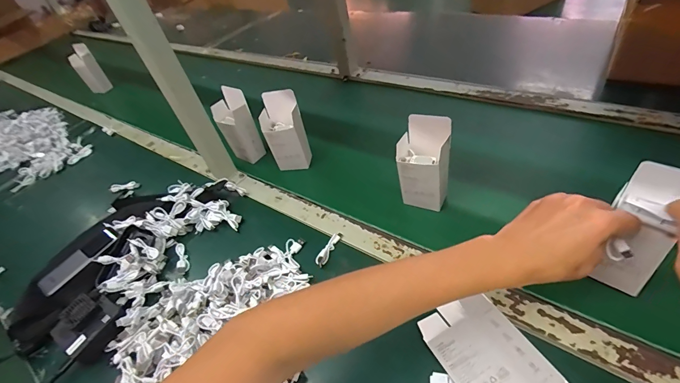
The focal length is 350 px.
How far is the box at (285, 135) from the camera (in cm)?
68.4
